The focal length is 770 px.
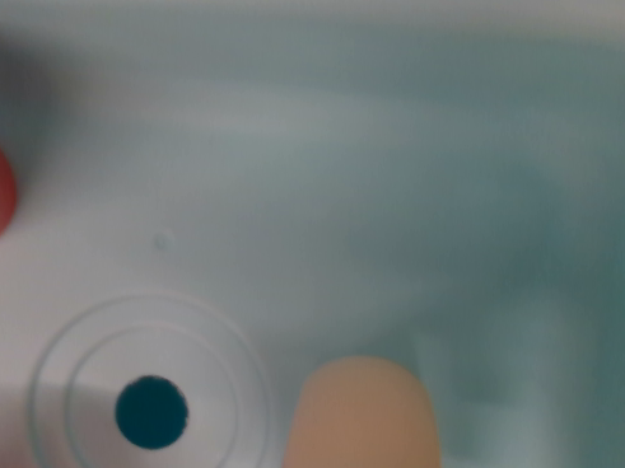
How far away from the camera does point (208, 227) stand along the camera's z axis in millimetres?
184

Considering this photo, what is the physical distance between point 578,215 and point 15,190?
13.0cm

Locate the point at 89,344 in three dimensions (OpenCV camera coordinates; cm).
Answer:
(-5.4, 2.7, 18.7)

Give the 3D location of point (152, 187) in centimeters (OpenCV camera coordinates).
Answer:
(-3.8, -1.1, 18.4)

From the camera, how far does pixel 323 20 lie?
0.410ft

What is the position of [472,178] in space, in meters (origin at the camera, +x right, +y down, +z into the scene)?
(0.037, -0.013, 0.181)

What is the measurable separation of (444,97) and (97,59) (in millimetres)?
74

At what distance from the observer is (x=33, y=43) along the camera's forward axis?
16.2 cm

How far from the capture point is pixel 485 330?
0.182 metres

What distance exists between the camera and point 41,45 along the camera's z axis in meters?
0.161

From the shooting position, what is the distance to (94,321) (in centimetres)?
18.6

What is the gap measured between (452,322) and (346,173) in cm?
4.3

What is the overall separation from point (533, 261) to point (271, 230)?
2.41 inches

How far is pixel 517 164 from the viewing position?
17.9cm

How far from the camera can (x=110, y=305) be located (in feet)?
0.610

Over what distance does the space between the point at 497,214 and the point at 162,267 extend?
80 mm

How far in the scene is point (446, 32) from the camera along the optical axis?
0.410ft

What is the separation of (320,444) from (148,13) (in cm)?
7.7
